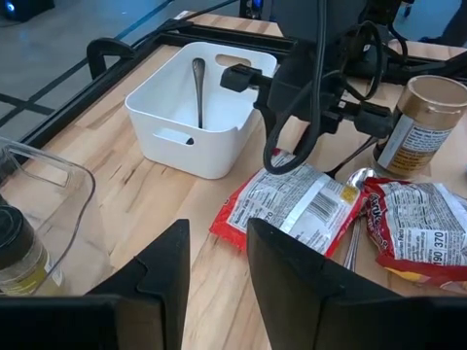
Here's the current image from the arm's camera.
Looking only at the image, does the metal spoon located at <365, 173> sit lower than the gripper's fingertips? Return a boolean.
false
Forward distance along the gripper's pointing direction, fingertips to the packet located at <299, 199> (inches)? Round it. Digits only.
7
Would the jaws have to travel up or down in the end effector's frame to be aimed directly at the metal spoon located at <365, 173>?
down
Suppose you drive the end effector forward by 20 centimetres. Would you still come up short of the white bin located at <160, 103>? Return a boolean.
true
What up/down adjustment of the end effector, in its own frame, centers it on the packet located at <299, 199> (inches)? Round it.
down 3
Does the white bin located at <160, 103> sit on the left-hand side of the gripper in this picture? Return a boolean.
true
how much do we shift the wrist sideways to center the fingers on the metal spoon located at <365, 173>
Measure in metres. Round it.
right 0.18
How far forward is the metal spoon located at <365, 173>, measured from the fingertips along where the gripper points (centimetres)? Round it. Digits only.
24
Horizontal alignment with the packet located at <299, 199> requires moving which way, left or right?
right
